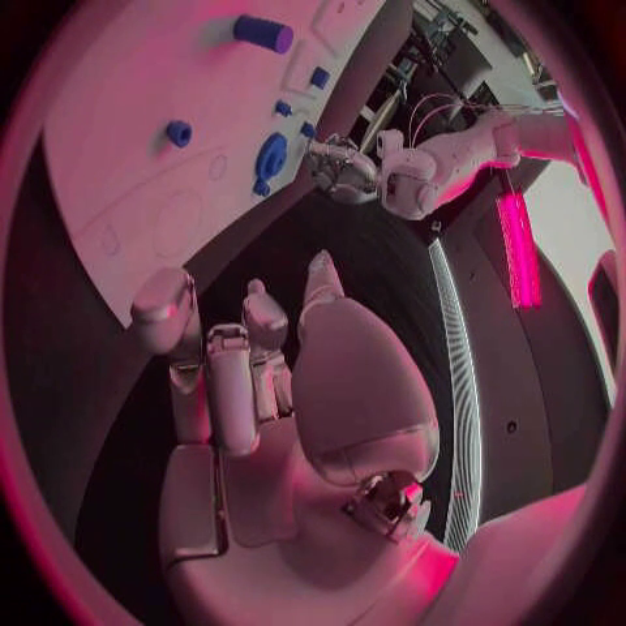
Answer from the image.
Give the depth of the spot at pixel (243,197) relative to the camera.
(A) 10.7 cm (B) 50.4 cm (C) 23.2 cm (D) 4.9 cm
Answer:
C
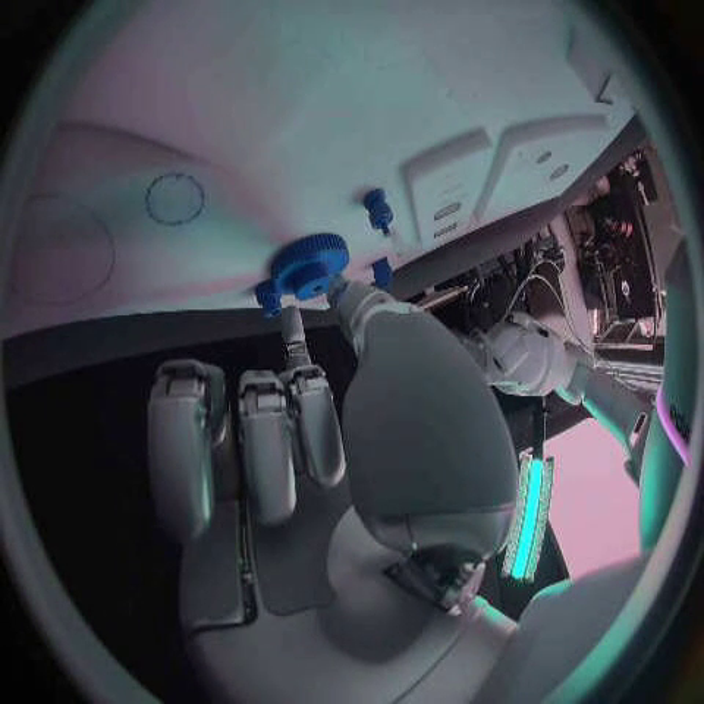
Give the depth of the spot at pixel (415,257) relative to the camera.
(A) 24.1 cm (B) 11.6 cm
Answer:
A
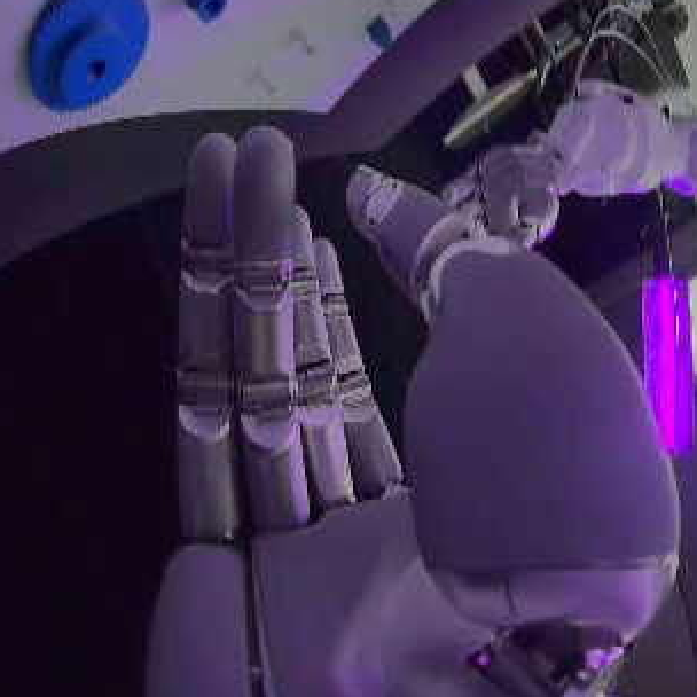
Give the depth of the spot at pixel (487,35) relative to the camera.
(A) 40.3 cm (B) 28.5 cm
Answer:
A
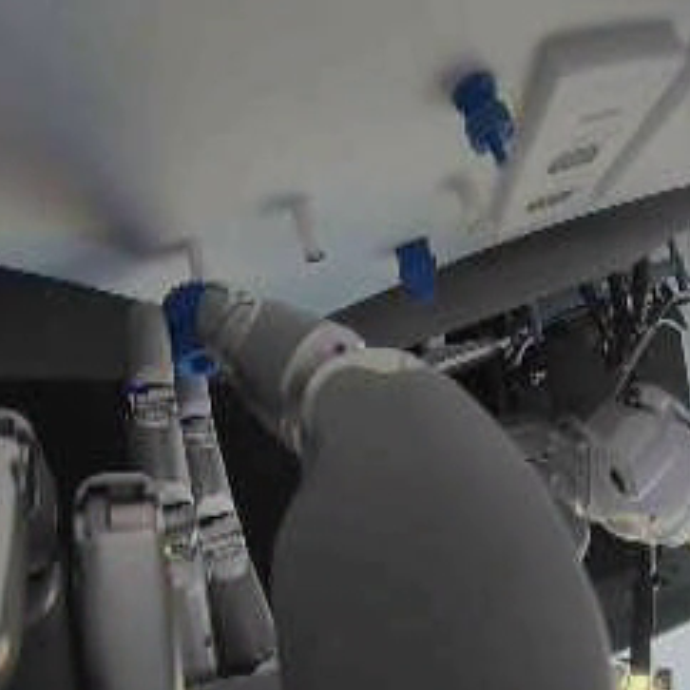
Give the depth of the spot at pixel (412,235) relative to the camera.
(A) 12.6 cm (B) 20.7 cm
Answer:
B
